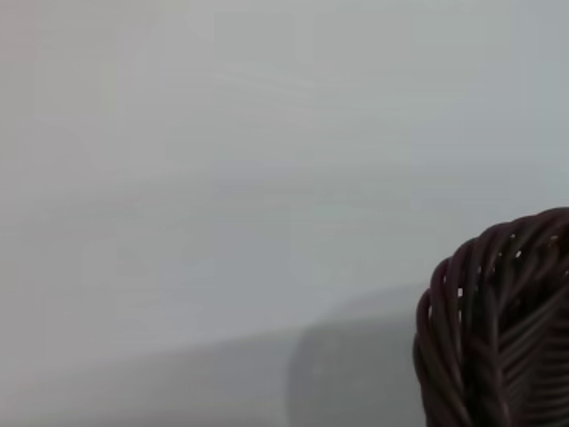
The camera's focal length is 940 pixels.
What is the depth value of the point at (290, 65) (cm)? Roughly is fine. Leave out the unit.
38
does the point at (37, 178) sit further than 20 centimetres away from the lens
yes
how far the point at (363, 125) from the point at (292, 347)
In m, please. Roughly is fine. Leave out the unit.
0.11
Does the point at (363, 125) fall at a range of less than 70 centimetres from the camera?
yes
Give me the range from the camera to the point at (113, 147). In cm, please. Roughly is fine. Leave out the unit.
34
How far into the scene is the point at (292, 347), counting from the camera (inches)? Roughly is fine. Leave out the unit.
12
